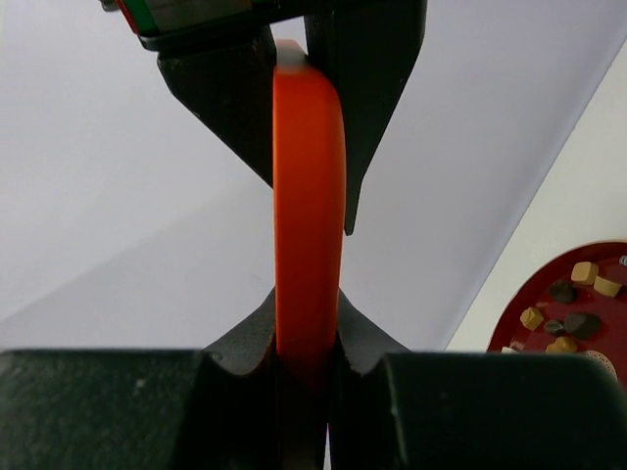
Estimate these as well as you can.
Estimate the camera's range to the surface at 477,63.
0.595 m
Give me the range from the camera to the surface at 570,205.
0.524 m
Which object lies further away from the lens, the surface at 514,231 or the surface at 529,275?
The surface at 514,231
